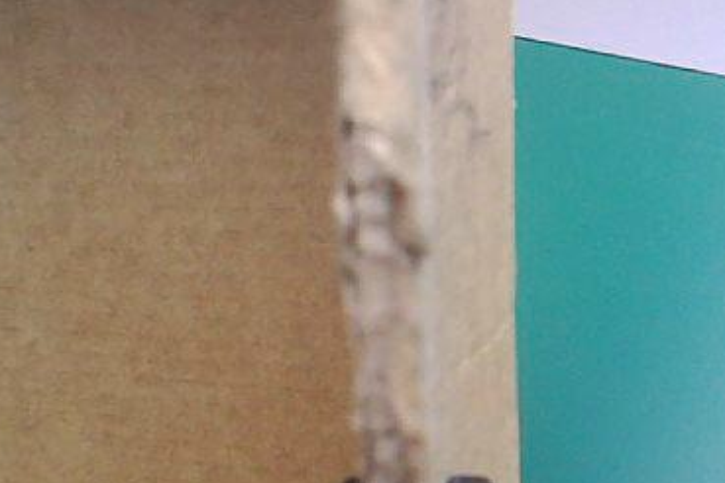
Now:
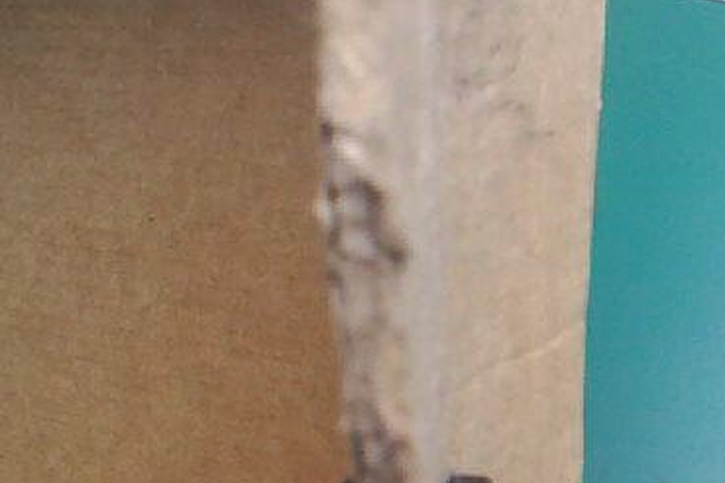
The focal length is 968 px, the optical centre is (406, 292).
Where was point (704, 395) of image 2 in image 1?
[621, 414]
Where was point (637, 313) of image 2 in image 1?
[562, 341]
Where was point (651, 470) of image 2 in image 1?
out of view
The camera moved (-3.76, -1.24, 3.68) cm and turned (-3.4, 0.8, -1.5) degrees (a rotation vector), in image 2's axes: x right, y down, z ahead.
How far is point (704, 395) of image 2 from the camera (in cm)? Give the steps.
In image 1: (621, 414)
Lens distortion: small
Without the rotation = (621, 414) rotated by (3.4, -0.8, 1.5) degrees = (603, 361)
Shift in x = 603 - 704 = -101 px
Pixels from centre = 603 - 406 = 197 px
Depth = (focal length * move right - pixels from centre * move ahead) / shift = (968 * (-3.76) - 197 * 3.68) / (-101) = (-3639.68 - 724.96) / (-101) = -4364.64 / (-101) = 43.2 cm
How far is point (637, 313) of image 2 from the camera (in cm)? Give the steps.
In image 1: (562, 341)
Lens distortion: small
Without the rotation = (562, 341) rotated by (3.4, -0.8, 1.5) degrees = (547, 287)
Shift in x = 547 - 637 = -90 px
Pixels from centre = 547 - 406 = 141 px
Depth = (focal length * move right - pixels from centre * move ahead) / shift = (968 * (-3.76) - 141 * 3.68) / (-90) = (-3639.68 - 518.88) / (-90) = -4158.56 / (-90) = 46.2 cm
